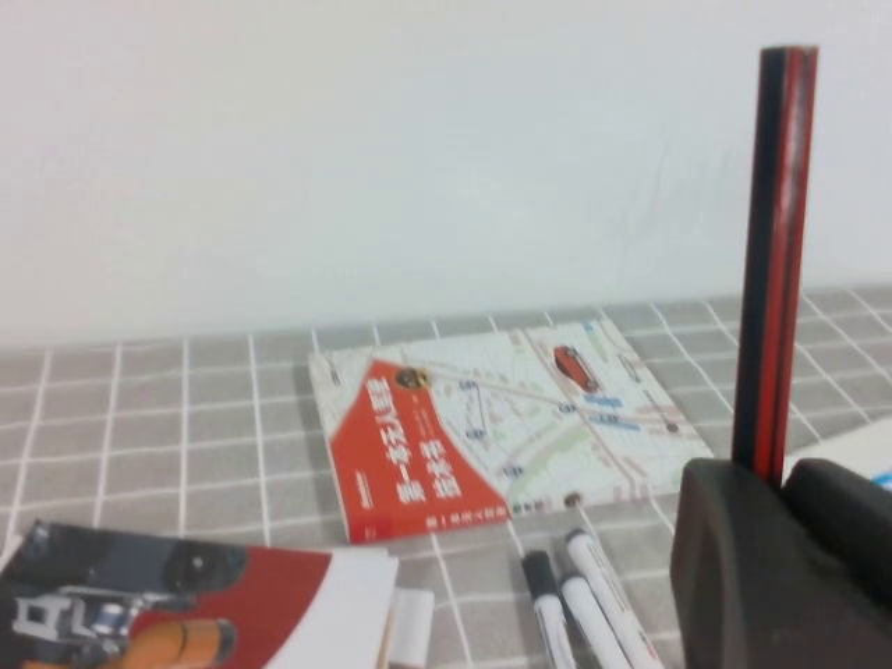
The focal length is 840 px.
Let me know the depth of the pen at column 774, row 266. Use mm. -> It's 104 mm away.
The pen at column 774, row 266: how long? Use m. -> Approximately 0.053 m.
